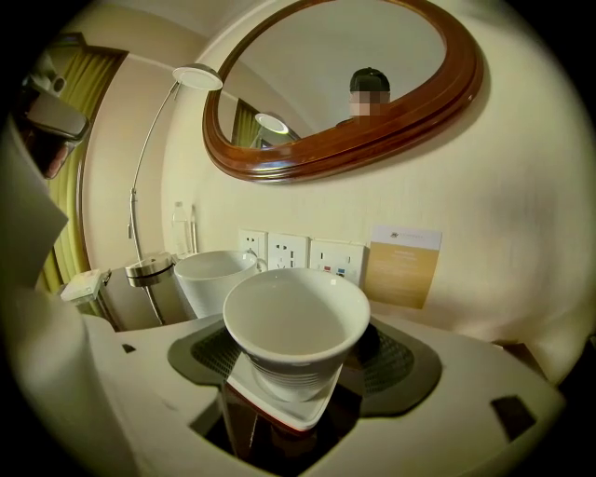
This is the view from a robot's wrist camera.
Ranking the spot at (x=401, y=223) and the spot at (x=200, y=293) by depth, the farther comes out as the spot at (x=401, y=223).
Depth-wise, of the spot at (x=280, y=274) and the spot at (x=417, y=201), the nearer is the spot at (x=280, y=274).
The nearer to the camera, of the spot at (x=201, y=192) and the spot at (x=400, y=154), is the spot at (x=400, y=154).
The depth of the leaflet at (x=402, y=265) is 173 millimeters.
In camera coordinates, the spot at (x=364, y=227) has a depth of 194 millimeters.
